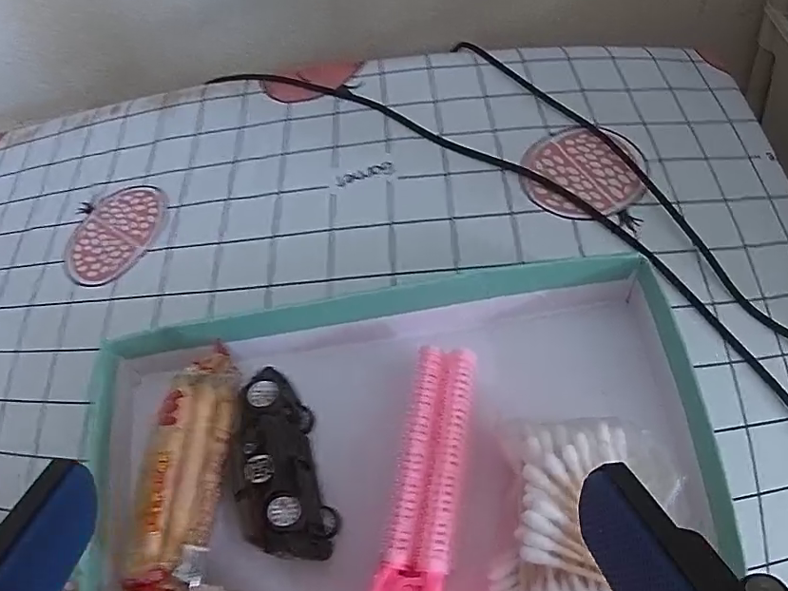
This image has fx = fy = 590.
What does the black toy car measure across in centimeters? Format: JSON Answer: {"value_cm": 3.2}
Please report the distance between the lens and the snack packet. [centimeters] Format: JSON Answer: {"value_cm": 19.3}
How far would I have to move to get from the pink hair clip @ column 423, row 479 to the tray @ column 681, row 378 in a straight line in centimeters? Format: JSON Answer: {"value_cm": 10.2}
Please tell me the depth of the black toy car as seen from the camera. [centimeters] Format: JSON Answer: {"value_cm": 19.3}
